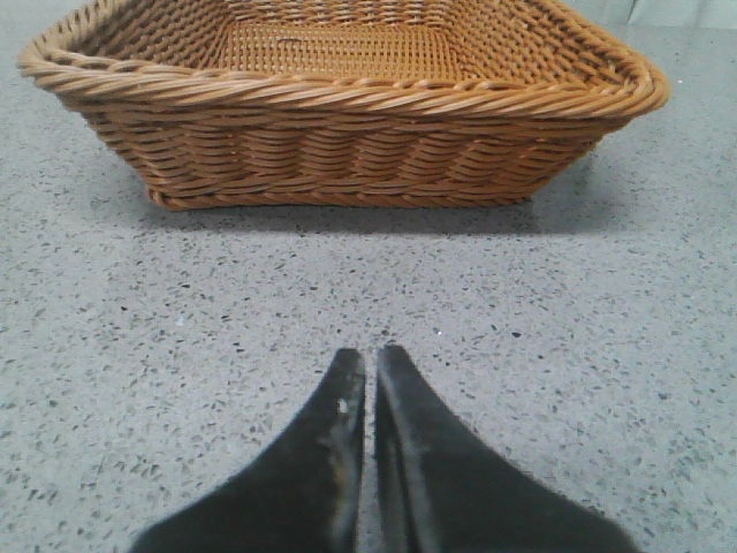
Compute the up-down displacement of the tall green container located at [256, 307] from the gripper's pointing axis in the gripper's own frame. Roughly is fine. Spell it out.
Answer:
not in view
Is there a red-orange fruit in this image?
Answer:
no
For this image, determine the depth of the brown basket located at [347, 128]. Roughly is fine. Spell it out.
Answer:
two hundred two millimetres
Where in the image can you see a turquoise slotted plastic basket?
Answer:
no turquoise slotted plastic basket in this image
